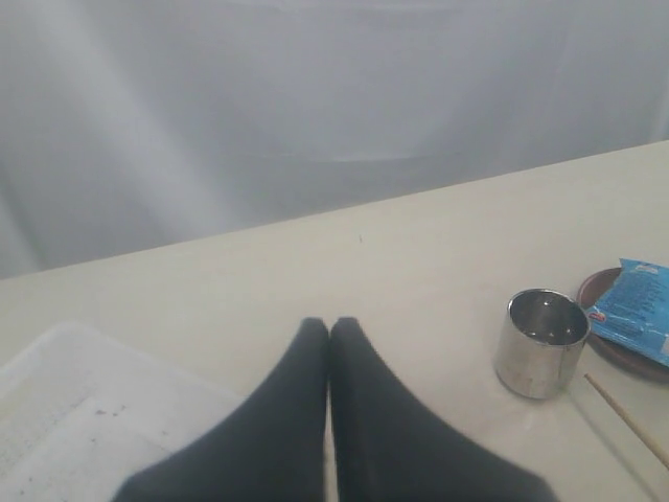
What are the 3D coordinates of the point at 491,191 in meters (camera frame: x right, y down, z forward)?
(0.229, -0.052, 0.739)

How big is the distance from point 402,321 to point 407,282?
0.060 m

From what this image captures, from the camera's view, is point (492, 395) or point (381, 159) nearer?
point (492, 395)

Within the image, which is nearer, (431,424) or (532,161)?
(431,424)

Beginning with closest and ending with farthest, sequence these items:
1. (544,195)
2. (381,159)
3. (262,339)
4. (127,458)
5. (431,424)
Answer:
(431,424) < (127,458) < (262,339) < (544,195) < (381,159)

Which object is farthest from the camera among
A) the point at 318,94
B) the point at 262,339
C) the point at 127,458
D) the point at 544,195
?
the point at 318,94

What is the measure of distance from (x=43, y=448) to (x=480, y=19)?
87.2 cm

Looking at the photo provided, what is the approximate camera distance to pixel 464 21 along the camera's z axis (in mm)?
894

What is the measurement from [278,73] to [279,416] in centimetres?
84.4

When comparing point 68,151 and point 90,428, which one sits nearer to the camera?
point 90,428

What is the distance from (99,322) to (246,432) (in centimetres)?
56.5

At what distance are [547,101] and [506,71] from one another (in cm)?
12.3

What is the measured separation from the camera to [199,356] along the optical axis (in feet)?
1.728

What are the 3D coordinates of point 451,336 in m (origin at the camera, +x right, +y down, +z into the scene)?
(0.122, 0.111, 0.532)

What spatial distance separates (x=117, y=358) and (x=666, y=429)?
1.535 feet

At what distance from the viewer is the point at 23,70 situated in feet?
2.398

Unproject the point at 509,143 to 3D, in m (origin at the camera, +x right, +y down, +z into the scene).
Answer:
(0.366, -0.174, 1.067)

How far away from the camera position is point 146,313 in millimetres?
579

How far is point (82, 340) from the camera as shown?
44.5 cm

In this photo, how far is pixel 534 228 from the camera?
0.668 metres

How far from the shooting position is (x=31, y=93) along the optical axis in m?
0.751

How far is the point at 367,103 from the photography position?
0.941 metres

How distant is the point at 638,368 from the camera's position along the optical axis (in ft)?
1.559
